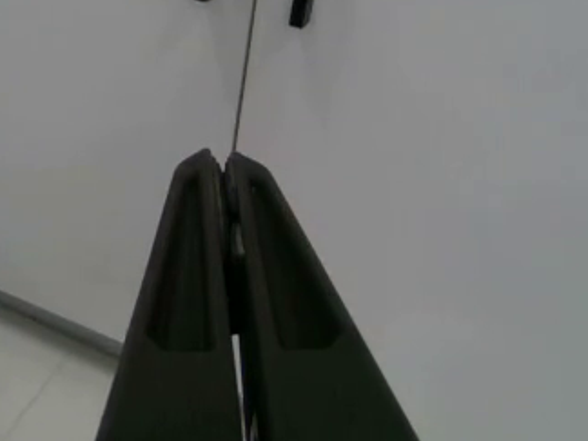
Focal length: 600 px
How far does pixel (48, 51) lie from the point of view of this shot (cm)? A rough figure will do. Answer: Approx. 54 cm
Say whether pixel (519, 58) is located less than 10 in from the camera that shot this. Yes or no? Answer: No
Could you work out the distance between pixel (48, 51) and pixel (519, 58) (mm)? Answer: Approx. 407 mm
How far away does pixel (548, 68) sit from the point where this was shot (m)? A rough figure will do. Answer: Approx. 0.43 m
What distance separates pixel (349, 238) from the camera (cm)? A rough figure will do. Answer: Approx. 55 cm
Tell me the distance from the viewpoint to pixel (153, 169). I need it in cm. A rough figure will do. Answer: Approx. 59 cm
